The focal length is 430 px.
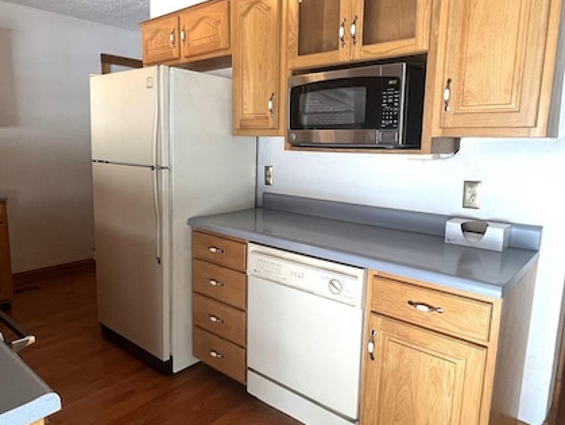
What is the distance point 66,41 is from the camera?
3833mm

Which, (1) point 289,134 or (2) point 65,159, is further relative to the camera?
(2) point 65,159

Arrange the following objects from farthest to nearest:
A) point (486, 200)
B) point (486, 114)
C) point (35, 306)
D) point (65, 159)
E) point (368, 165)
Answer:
point (65, 159), point (35, 306), point (368, 165), point (486, 200), point (486, 114)

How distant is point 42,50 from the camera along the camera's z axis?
12.1ft

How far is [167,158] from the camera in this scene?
2.22 meters

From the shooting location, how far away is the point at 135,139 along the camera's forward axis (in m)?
2.35

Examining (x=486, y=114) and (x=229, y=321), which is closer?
(x=486, y=114)

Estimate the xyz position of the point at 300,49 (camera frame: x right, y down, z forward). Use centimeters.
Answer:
(8, -79, 208)

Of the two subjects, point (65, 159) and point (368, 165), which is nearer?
point (368, 165)

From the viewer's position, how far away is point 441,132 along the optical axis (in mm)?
1695

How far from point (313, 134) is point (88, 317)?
7.39 feet

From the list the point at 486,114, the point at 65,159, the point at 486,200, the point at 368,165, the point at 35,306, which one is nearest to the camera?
the point at 486,114

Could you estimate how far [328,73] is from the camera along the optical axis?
1.91 meters

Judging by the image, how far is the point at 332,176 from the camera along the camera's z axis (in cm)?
243

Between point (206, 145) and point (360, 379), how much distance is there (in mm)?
1432

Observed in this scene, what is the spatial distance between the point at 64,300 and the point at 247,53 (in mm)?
2497

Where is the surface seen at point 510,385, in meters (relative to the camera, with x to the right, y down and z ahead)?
(0.89, 0.67, 1.72)

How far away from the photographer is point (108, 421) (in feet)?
6.63

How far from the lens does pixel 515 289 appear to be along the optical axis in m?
1.52

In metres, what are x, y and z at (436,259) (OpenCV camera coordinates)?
(0.58, 0.18, 1.66)

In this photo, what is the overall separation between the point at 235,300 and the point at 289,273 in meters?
0.43

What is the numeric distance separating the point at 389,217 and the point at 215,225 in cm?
89

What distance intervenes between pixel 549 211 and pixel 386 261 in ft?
2.42
